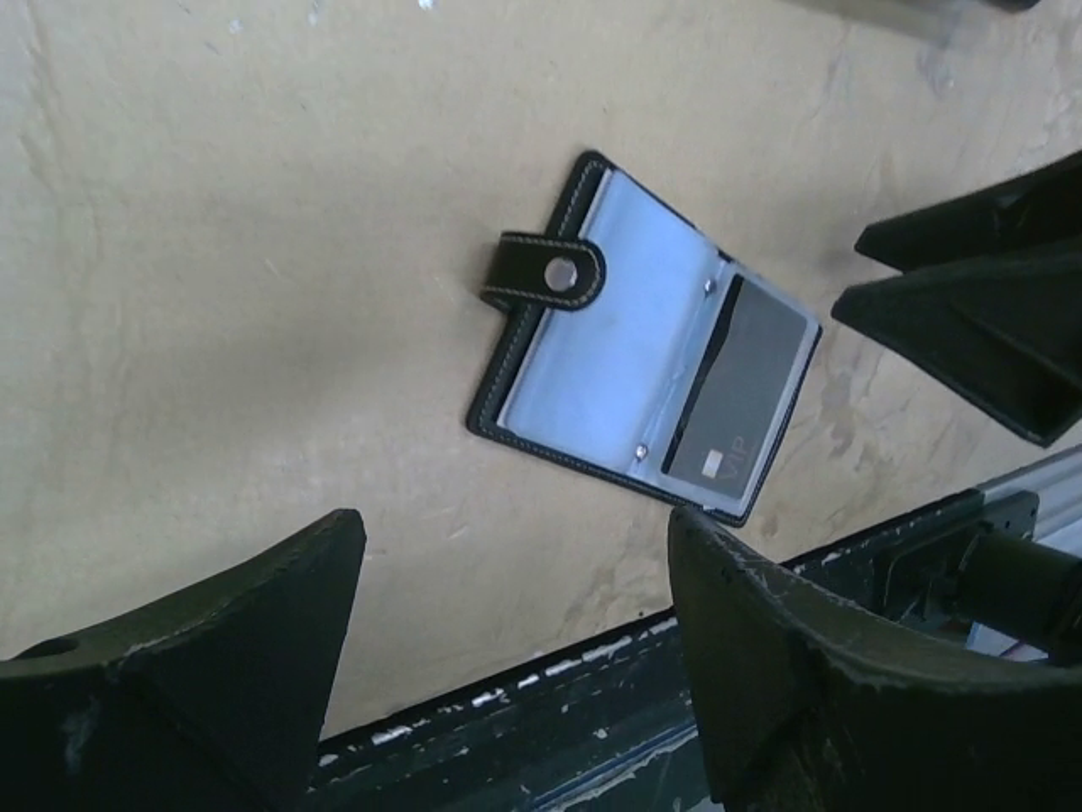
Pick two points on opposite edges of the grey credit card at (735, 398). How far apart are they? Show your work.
True span ≈ 8.5 cm
Edge pixels: (702, 486), (773, 298)
Span in pixels = sqrt((773 - 702)^2 + (486 - 298)^2) = 201 px
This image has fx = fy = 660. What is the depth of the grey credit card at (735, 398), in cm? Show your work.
Distance from the camera = focal length * true span / span in pixels = 660 * 8.5 / 201 = 27.9 cm
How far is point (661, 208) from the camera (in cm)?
23.7
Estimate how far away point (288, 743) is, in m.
0.102
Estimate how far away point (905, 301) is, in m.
0.220
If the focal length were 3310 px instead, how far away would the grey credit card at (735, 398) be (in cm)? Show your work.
Distance from the camera = focal length * true span / span in pixels = 3310 * 8.5 / 201 = 140.0 cm
